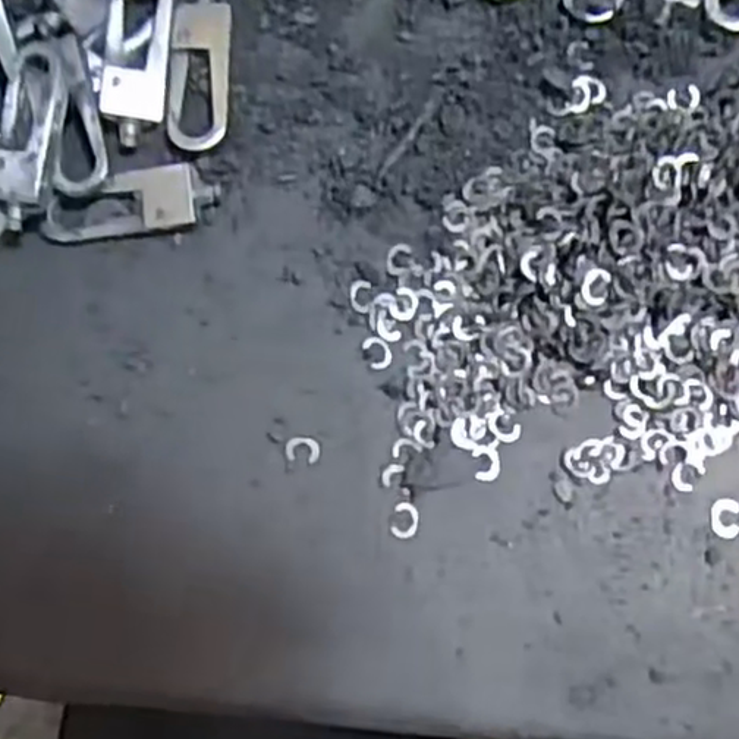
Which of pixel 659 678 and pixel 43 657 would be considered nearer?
pixel 659 678

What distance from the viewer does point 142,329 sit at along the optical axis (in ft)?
0.772

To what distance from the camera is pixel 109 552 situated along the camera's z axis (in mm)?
228

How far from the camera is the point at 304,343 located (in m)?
0.229

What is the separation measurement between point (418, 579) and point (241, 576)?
4.2 centimetres

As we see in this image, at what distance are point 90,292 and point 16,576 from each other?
70 millimetres

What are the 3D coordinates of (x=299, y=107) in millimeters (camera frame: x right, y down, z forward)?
(-17, -65, 240)

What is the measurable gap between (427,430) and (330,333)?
33 millimetres

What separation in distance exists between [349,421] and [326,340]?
0.066 feet

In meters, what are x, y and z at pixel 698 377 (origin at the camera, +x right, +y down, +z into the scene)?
(0.074, 0.002, 0.216)

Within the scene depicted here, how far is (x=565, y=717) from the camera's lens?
0.208 metres

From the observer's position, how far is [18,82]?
236 millimetres

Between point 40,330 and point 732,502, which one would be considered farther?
point 40,330

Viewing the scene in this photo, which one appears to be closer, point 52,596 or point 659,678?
point 659,678

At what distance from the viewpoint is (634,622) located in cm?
21.0

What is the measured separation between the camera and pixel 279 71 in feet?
0.800

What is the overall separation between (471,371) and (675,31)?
97 millimetres

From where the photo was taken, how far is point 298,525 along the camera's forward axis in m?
0.223

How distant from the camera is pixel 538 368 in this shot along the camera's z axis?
220mm

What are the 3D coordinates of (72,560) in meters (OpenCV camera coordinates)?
(-0.069, 0.045, 0.229)

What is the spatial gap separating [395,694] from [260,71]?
0.154m
